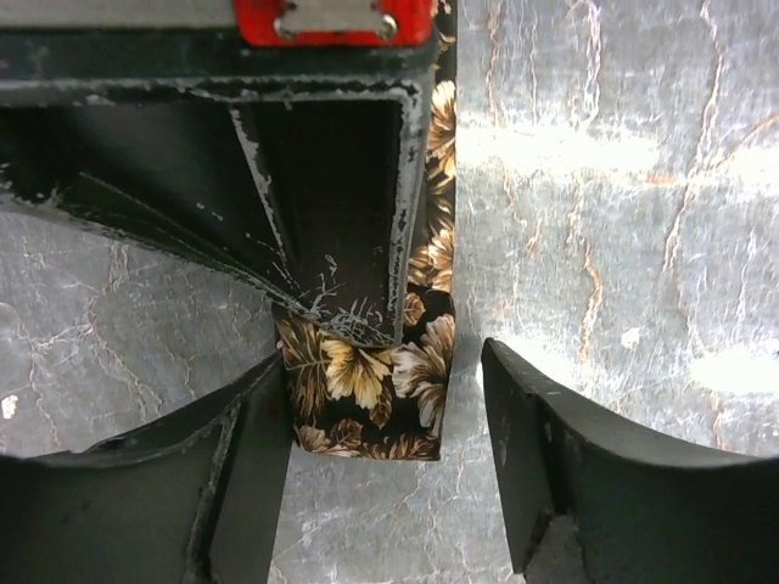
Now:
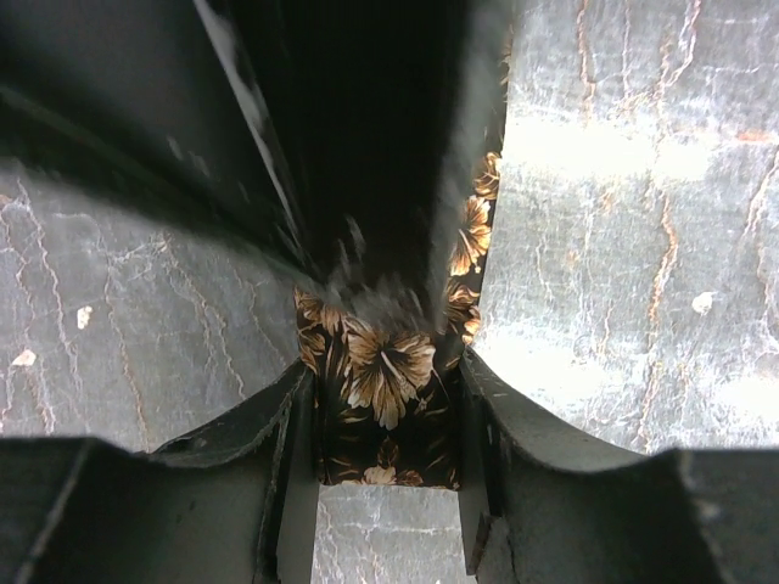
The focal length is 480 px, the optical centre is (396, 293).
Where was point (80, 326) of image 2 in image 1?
[7, 416]
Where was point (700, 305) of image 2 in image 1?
[628, 342]
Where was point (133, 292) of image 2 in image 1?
[60, 377]
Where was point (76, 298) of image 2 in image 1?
[0, 388]
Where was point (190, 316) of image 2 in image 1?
[124, 396]
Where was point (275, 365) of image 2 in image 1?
hidden
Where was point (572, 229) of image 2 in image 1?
[500, 279]
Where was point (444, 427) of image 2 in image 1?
moved
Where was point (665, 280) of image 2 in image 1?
[593, 320]
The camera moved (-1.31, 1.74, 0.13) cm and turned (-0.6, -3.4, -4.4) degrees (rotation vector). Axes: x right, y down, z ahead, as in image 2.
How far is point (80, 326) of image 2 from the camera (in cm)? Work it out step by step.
Same point in image 1: (7, 416)
Lens distortion: small
Corrected for the turn = (7, 416) rotated by (0.6, 3.4, 4.4) degrees = (45, 378)
Parallax in y = 378 - 326 = 52 px
Pixels from centre = 378 - 293 = 85 px
Depth = (focal length × move down - pixels from centre × move ahead) / parallax = (480 × 1.74 - 85 × 0.13) / 52 = (835.2 - 11.05) / 52 = 824.15 / 52 = 15.8 cm
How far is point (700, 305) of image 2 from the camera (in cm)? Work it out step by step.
Same point in image 1: (628, 342)
Lens distortion: small
Corrected for the turn = (628, 342) rotated by (0.6, 3.4, 4.4) degrees = (659, 358)
Parallax in y = 358 - 305 = 53 px
Pixels from centre = 358 - 293 = 65 px
Depth = (focal length × move down - pixels from centre × move ahead) / parallax = (480 × 1.74 - 65 × 0.13) / 53 = (835.2 - 8.45) / 53 = 826.75 / 53 = 15.6 cm
